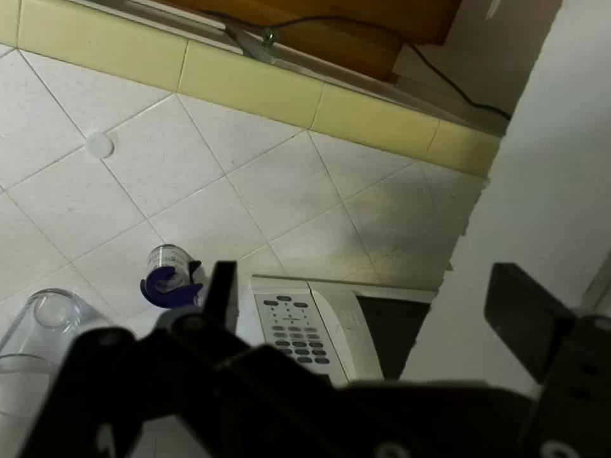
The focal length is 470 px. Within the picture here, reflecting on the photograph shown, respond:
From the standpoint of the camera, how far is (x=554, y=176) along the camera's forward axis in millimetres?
191

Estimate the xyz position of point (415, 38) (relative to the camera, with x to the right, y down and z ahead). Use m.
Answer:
(0.316, -0.551, 1.379)

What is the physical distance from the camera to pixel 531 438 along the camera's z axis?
7.5 centimetres

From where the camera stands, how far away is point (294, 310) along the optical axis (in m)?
0.546

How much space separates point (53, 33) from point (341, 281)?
0.446 m

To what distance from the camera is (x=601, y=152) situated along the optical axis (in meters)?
0.173

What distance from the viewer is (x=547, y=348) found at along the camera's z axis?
0.132 metres

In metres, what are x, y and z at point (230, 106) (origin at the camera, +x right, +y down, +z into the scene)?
(-0.082, -0.133, 0.503)

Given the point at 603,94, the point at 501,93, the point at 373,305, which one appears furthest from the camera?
the point at 501,93

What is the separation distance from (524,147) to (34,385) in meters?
0.517

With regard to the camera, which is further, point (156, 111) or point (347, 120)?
point (347, 120)

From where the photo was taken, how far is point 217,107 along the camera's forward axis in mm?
501

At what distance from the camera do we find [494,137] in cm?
60.4

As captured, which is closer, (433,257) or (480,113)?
(433,257)

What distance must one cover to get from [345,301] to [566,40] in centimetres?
40.6

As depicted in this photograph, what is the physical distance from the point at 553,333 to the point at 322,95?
43.4 centimetres

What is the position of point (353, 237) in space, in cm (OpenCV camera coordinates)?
(6.2, 1.1, 62.2)

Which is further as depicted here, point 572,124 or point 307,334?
point 307,334

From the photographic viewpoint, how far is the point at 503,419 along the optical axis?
89 millimetres

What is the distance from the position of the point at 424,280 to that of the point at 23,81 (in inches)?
21.81

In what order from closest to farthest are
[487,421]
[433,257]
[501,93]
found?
1. [487,421]
2. [433,257]
3. [501,93]

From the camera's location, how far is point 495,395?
0.317 ft

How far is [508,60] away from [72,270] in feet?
3.562
